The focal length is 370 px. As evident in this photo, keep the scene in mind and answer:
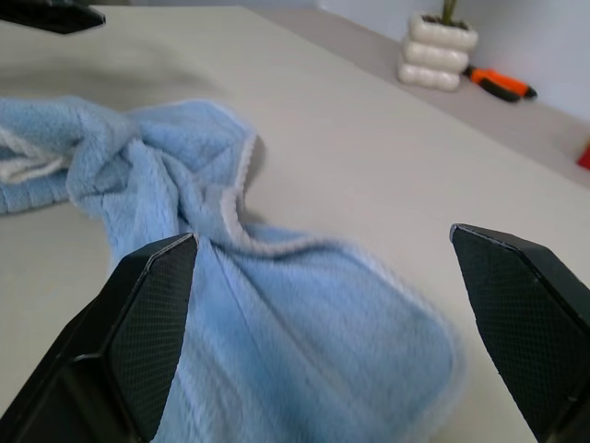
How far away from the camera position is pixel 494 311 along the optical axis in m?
0.082

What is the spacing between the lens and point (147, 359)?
0.068 meters

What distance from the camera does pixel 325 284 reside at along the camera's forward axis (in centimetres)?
20.3

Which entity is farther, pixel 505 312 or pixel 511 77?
pixel 511 77

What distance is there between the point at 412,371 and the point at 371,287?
0.164 ft

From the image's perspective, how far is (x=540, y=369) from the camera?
6.7 centimetres

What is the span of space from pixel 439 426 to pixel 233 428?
0.279 feet

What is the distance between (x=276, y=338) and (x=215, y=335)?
2.8cm

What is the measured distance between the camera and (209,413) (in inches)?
5.65

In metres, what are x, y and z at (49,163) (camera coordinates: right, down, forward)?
(-0.139, -0.033, 0.208)

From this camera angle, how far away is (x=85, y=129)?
0.649 ft

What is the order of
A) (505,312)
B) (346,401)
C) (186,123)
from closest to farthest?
(505,312) < (346,401) < (186,123)

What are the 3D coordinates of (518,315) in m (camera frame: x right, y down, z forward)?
(0.046, 0.019, 0.073)

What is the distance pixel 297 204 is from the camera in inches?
10.19

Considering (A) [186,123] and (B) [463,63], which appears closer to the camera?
(A) [186,123]

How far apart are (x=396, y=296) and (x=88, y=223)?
188mm

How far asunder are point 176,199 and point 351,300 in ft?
0.371

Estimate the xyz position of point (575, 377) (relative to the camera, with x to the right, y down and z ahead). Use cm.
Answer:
(4.8, 2.6, 6.1)

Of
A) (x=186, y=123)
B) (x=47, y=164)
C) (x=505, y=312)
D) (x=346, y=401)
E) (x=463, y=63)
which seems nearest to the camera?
(x=505, y=312)

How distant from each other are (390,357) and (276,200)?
5.16 inches

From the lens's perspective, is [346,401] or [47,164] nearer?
[346,401]

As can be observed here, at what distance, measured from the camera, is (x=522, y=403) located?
0.072 meters

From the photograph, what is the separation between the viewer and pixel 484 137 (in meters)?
0.389
